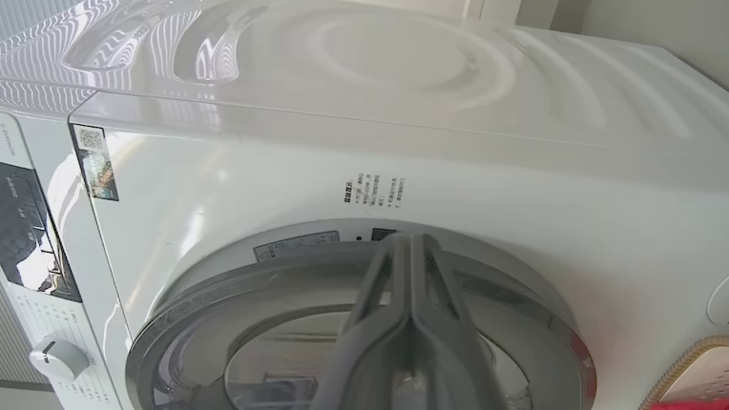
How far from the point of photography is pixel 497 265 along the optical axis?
15.00 inches

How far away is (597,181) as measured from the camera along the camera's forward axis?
36.1cm

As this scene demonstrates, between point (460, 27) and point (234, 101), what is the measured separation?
37.5cm

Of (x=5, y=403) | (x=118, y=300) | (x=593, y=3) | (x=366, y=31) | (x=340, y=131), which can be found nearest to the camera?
(x=340, y=131)

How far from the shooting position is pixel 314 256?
36.4 centimetres

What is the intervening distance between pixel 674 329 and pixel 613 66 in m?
0.32

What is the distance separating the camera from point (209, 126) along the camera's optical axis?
0.36 m

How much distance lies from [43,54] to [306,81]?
24.8 cm

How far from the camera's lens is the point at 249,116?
38.2 cm

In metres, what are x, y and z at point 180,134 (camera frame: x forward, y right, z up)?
(0.357, -0.139, 0.053)

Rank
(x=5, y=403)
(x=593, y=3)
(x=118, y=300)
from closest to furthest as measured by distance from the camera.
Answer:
(x=118, y=300)
(x=593, y=3)
(x=5, y=403)

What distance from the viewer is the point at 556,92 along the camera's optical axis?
1.559ft

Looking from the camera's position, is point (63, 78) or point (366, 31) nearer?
point (63, 78)

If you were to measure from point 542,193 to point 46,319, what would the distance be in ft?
1.68

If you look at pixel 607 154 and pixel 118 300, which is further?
pixel 118 300

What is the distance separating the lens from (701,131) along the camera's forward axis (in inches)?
16.93

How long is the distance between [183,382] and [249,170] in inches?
9.69

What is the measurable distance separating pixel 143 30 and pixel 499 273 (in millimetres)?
453

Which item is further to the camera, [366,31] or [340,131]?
[366,31]

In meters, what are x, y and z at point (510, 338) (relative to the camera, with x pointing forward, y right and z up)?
(0.415, 0.128, -0.118)

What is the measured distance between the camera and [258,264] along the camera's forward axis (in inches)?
14.80

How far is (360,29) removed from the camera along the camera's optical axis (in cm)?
58.5

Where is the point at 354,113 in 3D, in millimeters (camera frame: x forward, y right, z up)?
(398, -9, 78)
